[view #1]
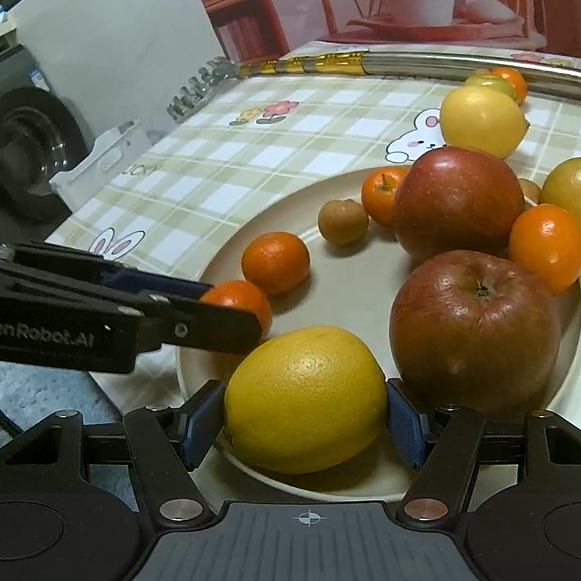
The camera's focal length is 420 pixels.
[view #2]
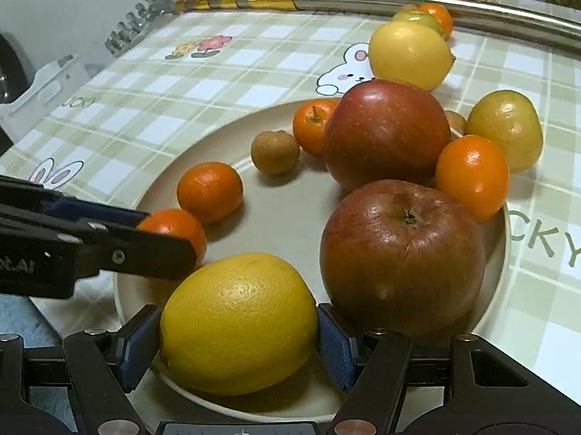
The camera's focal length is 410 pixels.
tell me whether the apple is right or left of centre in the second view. Right.
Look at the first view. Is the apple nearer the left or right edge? Right.
